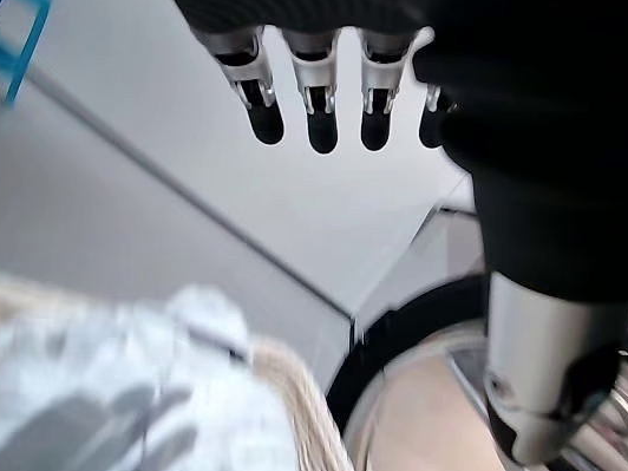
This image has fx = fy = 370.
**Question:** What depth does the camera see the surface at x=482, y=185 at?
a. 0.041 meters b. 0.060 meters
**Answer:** b.

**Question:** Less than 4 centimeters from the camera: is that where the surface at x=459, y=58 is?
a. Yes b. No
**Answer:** b.

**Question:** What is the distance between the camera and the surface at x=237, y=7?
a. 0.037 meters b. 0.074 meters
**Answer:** b.

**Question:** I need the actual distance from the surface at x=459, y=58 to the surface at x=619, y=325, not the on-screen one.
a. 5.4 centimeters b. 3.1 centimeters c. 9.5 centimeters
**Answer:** a.

